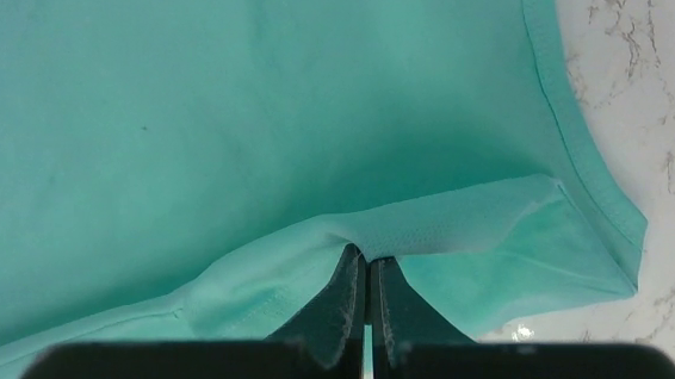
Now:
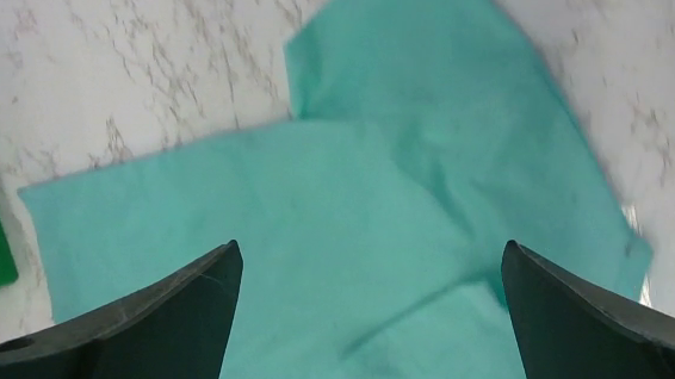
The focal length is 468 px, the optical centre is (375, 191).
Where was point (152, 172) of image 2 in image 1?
out of view
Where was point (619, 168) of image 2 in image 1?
[580, 65]
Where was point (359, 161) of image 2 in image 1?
[233, 105]
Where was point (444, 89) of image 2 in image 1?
out of view
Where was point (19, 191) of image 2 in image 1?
out of view
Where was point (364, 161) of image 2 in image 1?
[240, 104]
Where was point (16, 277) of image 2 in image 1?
out of view
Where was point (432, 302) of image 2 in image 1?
hidden
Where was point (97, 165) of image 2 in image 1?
out of view
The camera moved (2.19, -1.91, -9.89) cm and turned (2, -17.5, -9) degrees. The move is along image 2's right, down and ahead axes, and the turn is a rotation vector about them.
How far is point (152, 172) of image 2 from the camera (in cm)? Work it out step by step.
In image 1: out of view, so can't triangulate
Depth ≈ 43.9 cm
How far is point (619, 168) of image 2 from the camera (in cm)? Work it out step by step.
In image 1: (580, 65)
Lens distortion: small
Without the rotation = (580, 65) rotated by (-2, 17.5, 9) degrees = (802, 110)
Disparity in x = 802 - 619 = 183 px
Pixels from centre = 802 - 375 = 427 px
Depth = (focal length × move right - pixels from centre × move ahead) / disparity = (468 × 2.19 - 427 × (-9.89)) / 183 = (1024.92 - (-4223.03)) / 183 = 5247.95 / 183 = 28.7 cm
